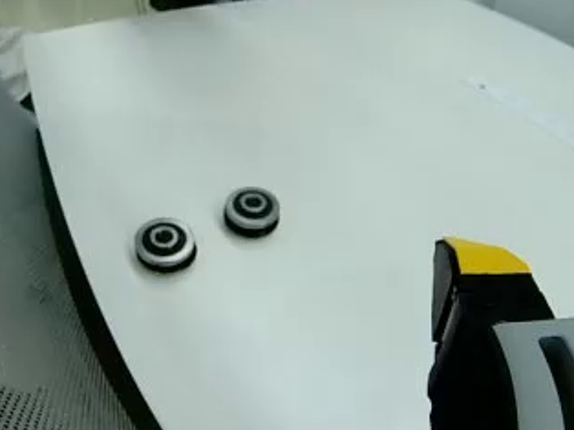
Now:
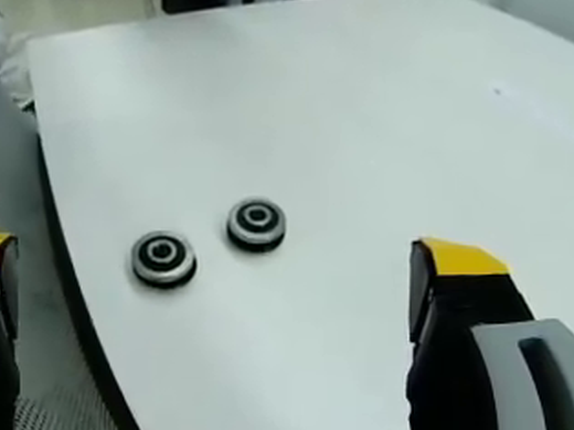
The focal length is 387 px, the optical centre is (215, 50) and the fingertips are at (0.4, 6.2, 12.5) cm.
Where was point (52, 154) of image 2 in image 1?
[51, 147]
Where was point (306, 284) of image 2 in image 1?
[303, 271]
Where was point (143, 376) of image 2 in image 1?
[151, 357]
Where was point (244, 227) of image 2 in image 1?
[240, 214]
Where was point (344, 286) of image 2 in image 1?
[340, 270]
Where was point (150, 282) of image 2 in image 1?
[153, 266]
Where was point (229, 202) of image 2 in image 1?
[225, 190]
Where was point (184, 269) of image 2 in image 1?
[185, 254]
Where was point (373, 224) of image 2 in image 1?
[366, 212]
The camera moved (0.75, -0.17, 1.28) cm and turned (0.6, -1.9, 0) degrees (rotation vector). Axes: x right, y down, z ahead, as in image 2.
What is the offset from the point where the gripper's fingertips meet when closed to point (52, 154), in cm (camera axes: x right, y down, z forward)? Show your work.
In image 1: (51, 147)
Lens distortion: large, but it has little effect on this depth
Corrected for the turn = (51, 147) rotated by (-0.6, 1.9, 0) degrees = (66, 150)
Shift in x = 66 - 52 = 14 px
Pixels from centre = 66 - 215 = -149 px
Depth = (focal length * move right - pixels from centre * move ahead) / shift = (387 * 0.75 - (-149) * 1.28) / 14 = (290.25 - (-190.72)) / 14 = 480.97 / 14 = 34.4 cm
Right of the camera: about -15.9 cm
Down from the camera: about 10.2 cm
From the fingertips = (right, down, depth) - fingertips = (-15.9, 10.2, 34.4) - (0.4, 6.2, 12.5) = (-16.3, 4.0, 21.9) cm
Between the fingers? no
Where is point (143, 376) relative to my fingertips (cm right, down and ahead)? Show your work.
In image 1: (151, 357)
Lens distortion: too large to triangulate
Depth by eye: about 15.9 cm
Right of the camera: about -4.1 cm
Down from the camera: about 18.5 cm
From the fingertips = (right, down, depth) - fingertips = (-4.1, 18.5, 15.9) - (0.4, 6.2, 12.5) = (-4.5, 12.3, 3.4) cm
Between the fingers? no
